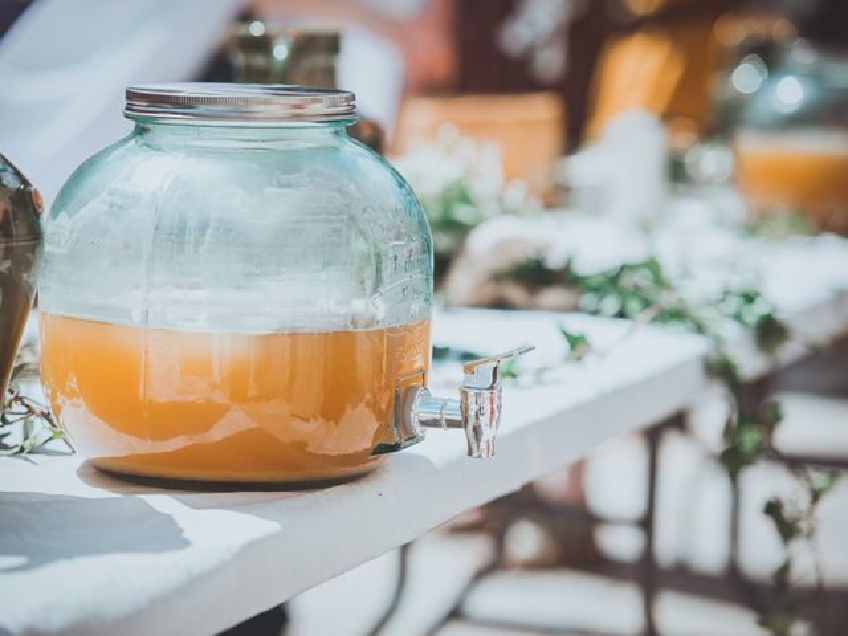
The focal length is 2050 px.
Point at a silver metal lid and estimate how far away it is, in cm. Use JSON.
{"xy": [240, 104], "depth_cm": 108.7}
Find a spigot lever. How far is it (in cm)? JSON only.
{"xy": [467, 407], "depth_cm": 111.6}
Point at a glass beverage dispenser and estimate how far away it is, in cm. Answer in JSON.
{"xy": [244, 294], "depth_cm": 107.9}
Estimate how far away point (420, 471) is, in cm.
117.6
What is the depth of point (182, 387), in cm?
108.6
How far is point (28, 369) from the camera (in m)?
1.339
